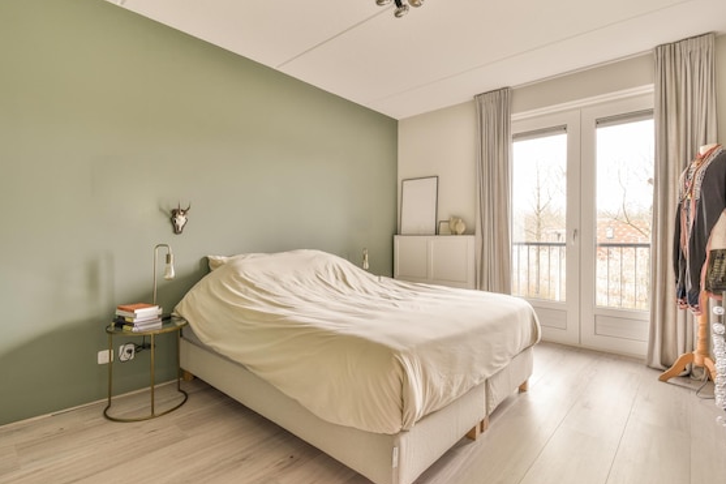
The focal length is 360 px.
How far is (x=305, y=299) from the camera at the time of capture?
8.46 feet

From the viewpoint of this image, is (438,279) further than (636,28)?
Yes

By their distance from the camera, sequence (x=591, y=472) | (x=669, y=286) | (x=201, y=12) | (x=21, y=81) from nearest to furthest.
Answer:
1. (x=591, y=472)
2. (x=21, y=81)
3. (x=201, y=12)
4. (x=669, y=286)

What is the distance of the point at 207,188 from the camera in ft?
9.98

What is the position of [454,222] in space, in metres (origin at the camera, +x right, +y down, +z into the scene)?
(1.09, -0.24, 4.38)

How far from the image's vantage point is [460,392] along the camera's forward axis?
69.8 inches

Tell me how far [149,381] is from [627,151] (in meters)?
4.53

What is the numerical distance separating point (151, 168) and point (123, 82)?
62cm

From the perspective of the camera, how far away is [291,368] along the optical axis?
1.79 metres

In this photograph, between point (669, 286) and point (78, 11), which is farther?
point (669, 286)

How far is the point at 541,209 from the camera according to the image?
13.0ft

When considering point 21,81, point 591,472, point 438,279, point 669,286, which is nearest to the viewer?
point 591,472

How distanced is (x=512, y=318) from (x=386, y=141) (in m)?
3.21

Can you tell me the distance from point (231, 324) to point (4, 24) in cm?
224

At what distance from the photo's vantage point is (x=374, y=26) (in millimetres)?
2762

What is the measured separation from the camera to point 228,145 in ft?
10.5

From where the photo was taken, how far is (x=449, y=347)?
5.71 feet

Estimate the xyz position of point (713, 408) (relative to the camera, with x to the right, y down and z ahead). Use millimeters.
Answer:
(2255, 1073, 2386)

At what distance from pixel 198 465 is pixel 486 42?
3.50 metres

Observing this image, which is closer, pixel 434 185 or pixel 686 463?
pixel 686 463

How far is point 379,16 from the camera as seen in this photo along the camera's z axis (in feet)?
8.62

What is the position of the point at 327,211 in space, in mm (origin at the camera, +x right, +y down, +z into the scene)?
(-397, -338, 4079)

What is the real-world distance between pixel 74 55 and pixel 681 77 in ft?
14.9
